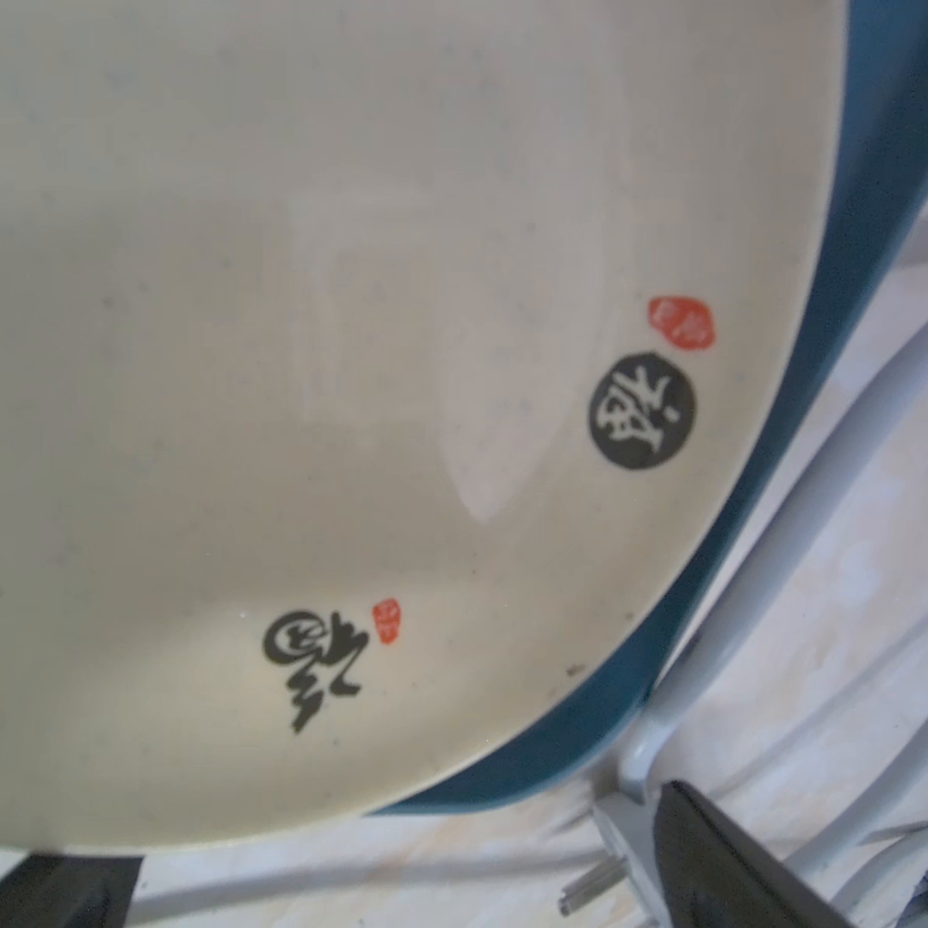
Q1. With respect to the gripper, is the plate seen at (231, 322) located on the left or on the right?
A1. left

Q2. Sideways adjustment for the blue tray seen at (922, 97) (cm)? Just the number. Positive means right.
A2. 8.1

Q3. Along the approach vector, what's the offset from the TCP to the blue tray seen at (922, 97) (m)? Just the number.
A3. 0.036

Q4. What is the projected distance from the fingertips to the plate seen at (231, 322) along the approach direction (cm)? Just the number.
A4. 1.5

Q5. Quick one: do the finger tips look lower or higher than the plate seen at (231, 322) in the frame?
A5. lower

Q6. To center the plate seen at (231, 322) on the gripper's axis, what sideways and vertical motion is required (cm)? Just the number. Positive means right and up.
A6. [-2.6, 7.3]

